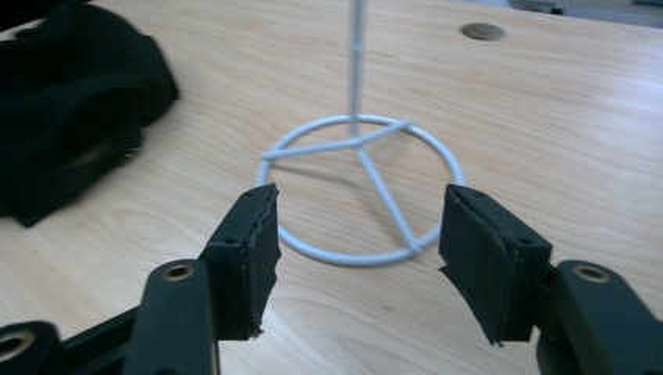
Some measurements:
<question>Which is farther out, the surface at [258, 310] or the cap @ [71, 102]?</question>
<answer>Between the surface at [258, 310] and the cap @ [71, 102], the object deeper in the scene is the cap @ [71, 102].</answer>
<question>is the surface at [133, 22] closer than 190 mm to the camera</question>
<answer>no</answer>
<question>Estimate how far from the lens the surface at [232, 146] is. In millimetres, please.</question>
<answer>The surface at [232, 146] appears at a camera distance of 262 mm.</answer>
<question>Distance from the surface at [258, 310] to the cap @ [71, 102]? In millimetres, please.</question>
<answer>Measured point to point, the cap @ [71, 102] and the surface at [258, 310] are 231 mm apart.</answer>
<question>Camera distance of the surface at [94, 316]? In millimetres, please.</question>
<answer>The photo places the surface at [94, 316] at a depth of 173 mm.</answer>
<question>For this image, determine the depth of the surface at [247, 166]. In millimetres, please.</question>
<answer>The distance from the camera to the surface at [247, 166] comes out to 246 mm.</answer>
